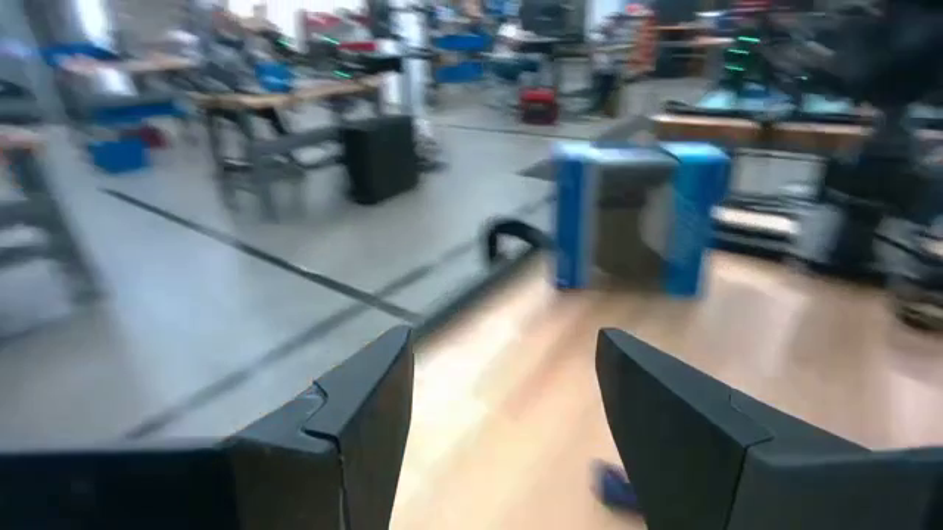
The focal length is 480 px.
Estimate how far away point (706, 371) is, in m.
0.449
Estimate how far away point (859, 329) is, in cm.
49.1
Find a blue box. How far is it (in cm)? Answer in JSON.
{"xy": [640, 193], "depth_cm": 53.6}
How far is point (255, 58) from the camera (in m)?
3.035
